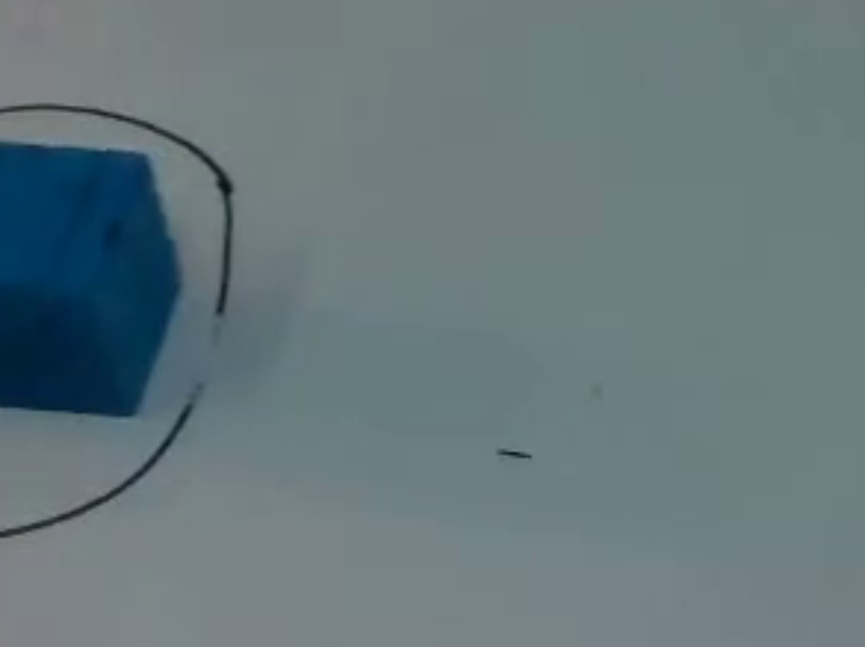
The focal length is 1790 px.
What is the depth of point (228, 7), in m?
0.583
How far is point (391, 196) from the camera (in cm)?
52.9
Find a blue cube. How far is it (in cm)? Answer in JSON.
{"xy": [39, 273], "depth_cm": 43.8}
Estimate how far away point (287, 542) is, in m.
0.451
